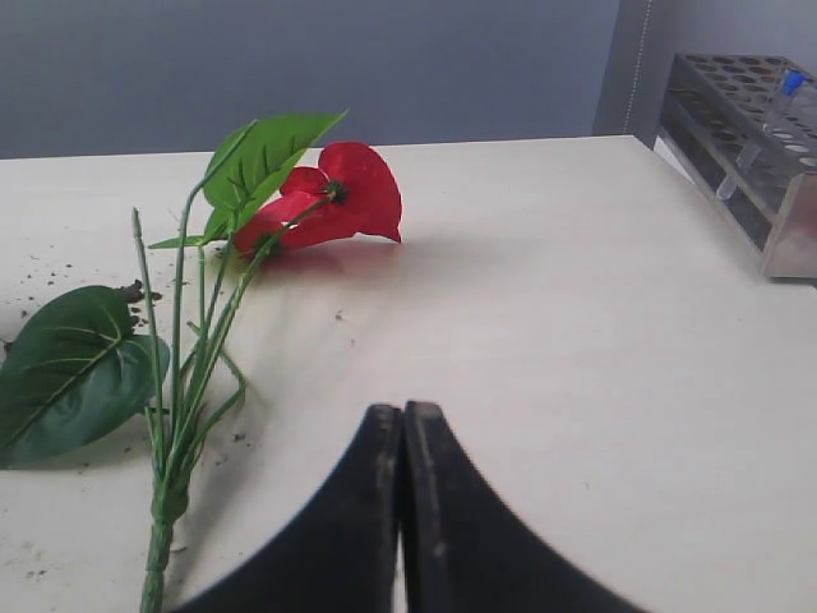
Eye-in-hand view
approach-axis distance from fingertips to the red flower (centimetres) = 37
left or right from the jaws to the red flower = left
